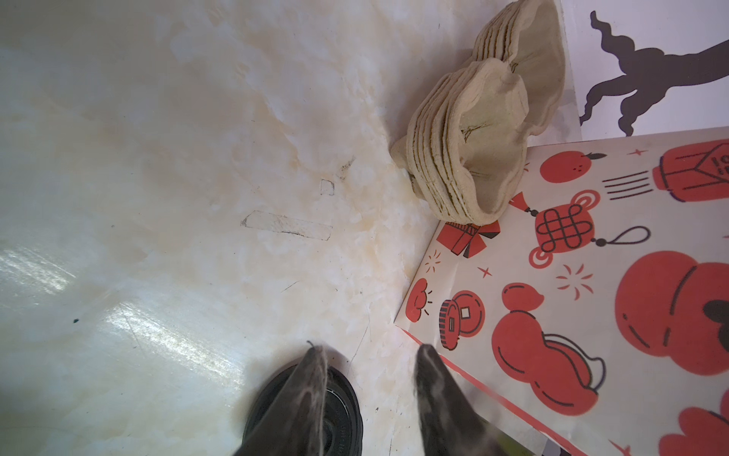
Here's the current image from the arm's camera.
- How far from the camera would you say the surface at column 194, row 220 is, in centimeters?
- 16.0 centimeters
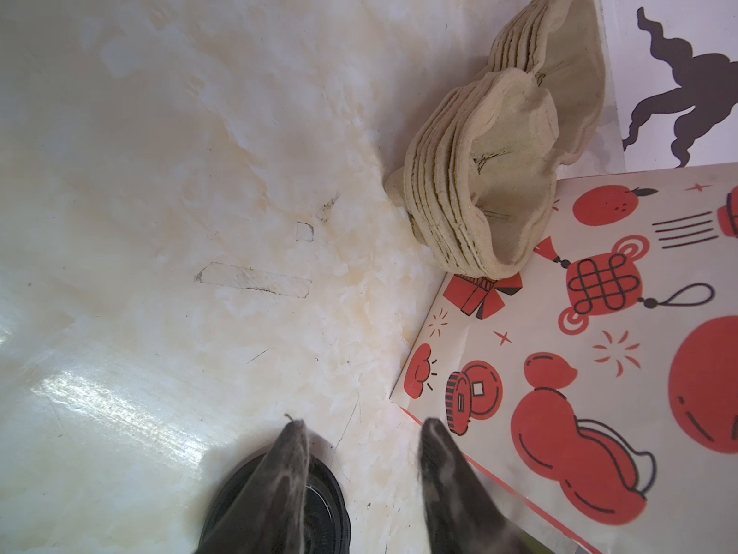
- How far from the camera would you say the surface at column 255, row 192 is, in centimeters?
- 17.9 centimeters
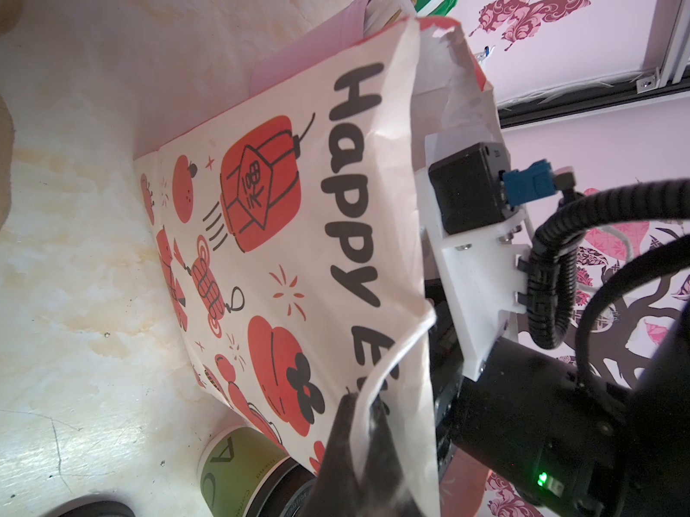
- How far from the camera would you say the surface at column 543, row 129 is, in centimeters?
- 69.5 centimeters
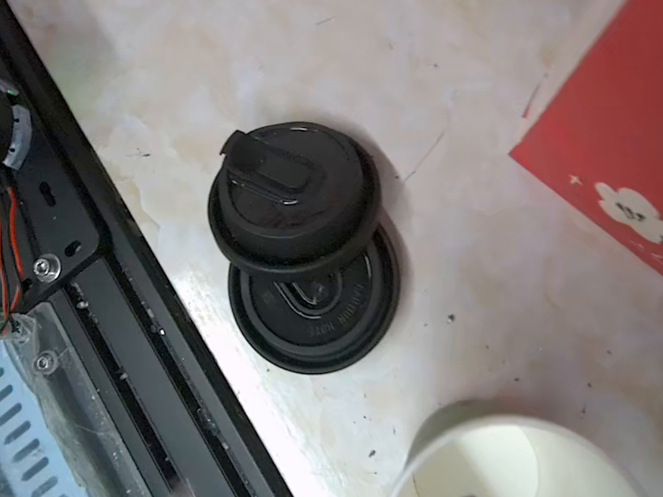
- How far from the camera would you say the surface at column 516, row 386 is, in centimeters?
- 27.5 centimeters
